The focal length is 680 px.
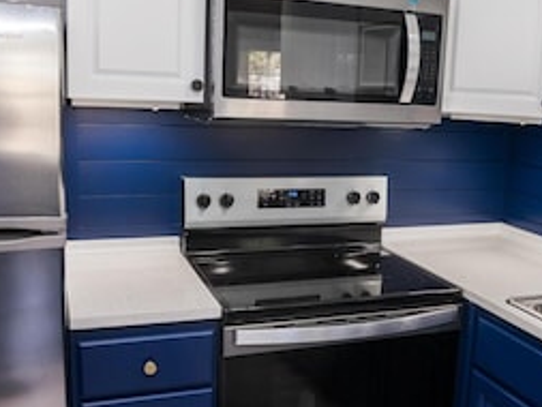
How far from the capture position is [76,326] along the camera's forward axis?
1770 mm

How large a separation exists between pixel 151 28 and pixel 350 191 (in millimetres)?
938

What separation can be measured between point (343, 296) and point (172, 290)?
501 millimetres

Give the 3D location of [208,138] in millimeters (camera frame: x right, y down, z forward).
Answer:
(-205, -221, 2343)

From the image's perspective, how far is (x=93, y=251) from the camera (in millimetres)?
2293

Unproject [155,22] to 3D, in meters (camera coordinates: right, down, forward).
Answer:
(-0.32, -0.51, 1.97)

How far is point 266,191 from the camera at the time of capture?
2.40 m

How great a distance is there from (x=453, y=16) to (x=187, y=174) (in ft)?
3.38

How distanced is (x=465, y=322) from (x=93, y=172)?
128 centimetres

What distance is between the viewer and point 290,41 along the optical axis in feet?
6.49

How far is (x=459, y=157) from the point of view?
2.65 m

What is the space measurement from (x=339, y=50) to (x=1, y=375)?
125 centimetres

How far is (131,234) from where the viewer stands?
7.64ft

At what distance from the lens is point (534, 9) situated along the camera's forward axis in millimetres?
2138

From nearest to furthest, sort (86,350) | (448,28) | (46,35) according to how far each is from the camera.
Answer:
(46,35) → (86,350) → (448,28)

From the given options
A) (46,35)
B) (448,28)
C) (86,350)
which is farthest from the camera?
(448,28)

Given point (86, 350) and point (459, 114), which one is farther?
point (459, 114)

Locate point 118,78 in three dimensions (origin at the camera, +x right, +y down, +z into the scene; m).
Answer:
(-0.42, -0.35, 1.98)

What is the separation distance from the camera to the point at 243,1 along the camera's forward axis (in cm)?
193

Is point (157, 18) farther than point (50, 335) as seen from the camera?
Yes

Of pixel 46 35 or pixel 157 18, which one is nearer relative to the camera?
pixel 46 35

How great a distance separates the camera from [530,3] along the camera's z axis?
2.14 meters

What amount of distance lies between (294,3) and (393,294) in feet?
2.94
